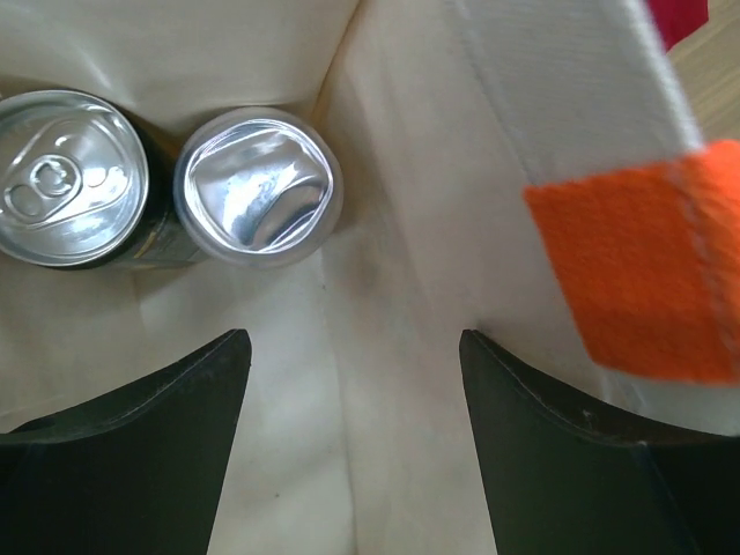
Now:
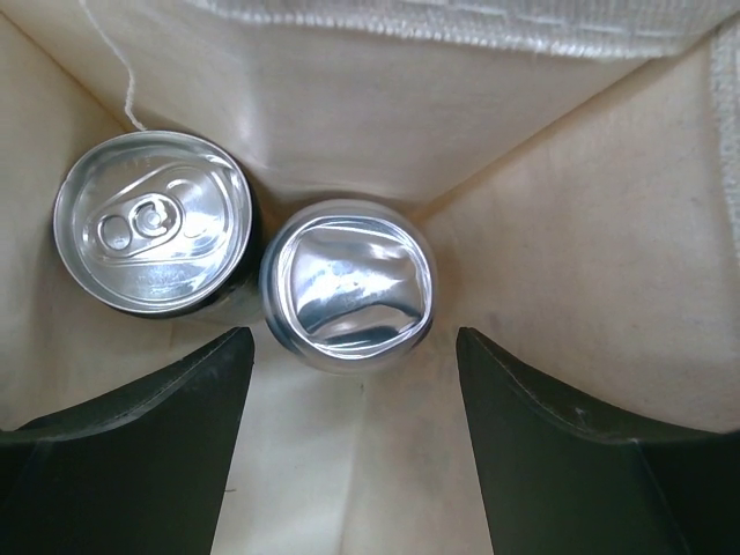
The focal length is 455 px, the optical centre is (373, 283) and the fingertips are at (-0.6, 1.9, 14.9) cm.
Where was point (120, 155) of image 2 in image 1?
[2, 126]
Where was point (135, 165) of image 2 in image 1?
[18, 133]
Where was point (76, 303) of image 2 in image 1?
[19, 274]
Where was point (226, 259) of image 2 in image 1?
[135, 198]
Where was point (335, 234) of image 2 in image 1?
[224, 151]
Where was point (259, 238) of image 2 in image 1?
[163, 172]
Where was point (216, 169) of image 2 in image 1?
[96, 116]
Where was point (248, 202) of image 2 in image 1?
[136, 140]
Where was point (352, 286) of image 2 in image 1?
[258, 189]
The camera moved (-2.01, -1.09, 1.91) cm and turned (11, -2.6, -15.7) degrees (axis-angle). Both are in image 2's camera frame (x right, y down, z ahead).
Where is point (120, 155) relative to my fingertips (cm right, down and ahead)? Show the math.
Same point in image 1: (2, 126)
Lens distortion: small, but the point shifts too little to triangulate reliably
Estimated depth ≈ 12.9 cm
Right of the camera = (x - centre x) * depth / focal length = (120 - 373) * 12.9 / 455 = -7.2 cm
Down from the camera = (y - centre y) * depth / focal length = (155 - 283) * 12.9 / 455 = -3.6 cm
Offset = (right, down, depth) - fingertips = (-7.2, -3.6, 12.9) - (-0.6, 1.9, 14.9) = (-6.6, -5.5, -2.0) cm
Would the fingertips close on that exact spot? no
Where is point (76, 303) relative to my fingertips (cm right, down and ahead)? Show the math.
Same point in image 1: (19, 274)
Lens distortion: small
Without the rotation = (19, 274) rotated by (-11, 2.6, 15.7) degrees = (56, 270)
Disparity in y = 270 - 303 = -33 px
Pixels from centre = 270 - 283 = -13 px
Depth = (focal length * move down - pixels from centre * move ahead) / disparity = (455 * (-1.09) - (-13) * 1.91) / (-33) = (-495.95 - (-24.83)) / (-33) = -471.12 / (-33) = 14.3 cm
Right of the camera = (x - centre x) * depth / focal length = (76 - 373) * 14.3 / 455 = -9.3 cm
Down from the camera = (y - centre y) * depth / focal length = (303 - 283) * 14.3 / 455 = 0.6 cm
Offset = (right, down, depth) - fingertips = (-9.3, 0.6, 14.3) - (-0.6, 1.9, 14.9) = (-8.7, -1.3, -0.6) cm
Would the fingertips close on that exact spot? no
